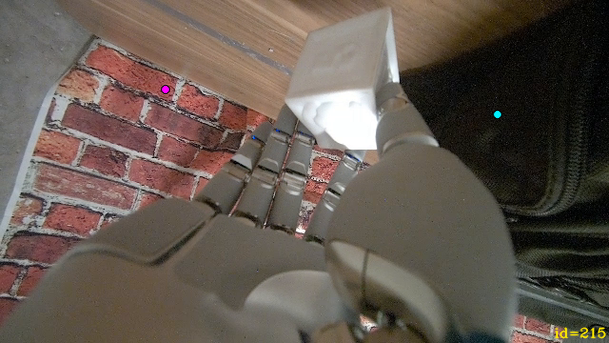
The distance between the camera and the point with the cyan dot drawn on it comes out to 135 millimetres.
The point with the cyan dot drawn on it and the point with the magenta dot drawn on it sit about 623 millimetres from each other.
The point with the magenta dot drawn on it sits 513 millimetres from the camera.
